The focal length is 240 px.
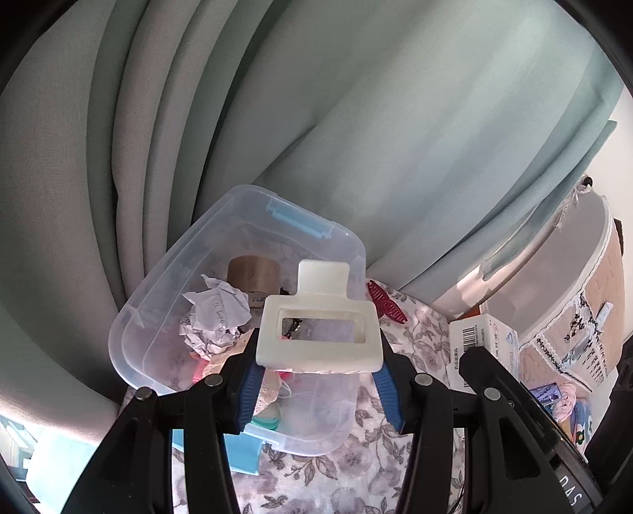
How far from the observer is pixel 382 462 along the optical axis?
0.294 m

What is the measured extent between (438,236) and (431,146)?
168 millimetres

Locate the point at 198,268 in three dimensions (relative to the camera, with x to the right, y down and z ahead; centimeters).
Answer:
(-14.3, -0.1, 27.3)

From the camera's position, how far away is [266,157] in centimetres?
39.6

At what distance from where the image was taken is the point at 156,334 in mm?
203

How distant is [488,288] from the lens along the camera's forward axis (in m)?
0.511

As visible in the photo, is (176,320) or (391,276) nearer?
(176,320)

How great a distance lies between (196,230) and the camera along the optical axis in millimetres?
239

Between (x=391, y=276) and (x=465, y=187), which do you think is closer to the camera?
(x=465, y=187)

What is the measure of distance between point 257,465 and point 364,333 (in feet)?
0.511

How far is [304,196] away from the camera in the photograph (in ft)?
1.430

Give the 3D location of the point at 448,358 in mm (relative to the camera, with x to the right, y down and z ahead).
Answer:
(337, 225, 521)

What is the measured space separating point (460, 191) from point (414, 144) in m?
0.120

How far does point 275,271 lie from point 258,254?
0.059 meters

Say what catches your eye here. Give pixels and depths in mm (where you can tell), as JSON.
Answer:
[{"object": "cream plastic clip", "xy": [318, 334]}, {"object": "brown tape roll", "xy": [253, 274], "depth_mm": 343}, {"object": "clear plastic container", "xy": [138, 316]}]

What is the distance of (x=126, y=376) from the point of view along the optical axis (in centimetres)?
12.0

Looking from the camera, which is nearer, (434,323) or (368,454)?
(368,454)

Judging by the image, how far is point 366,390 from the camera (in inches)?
15.00
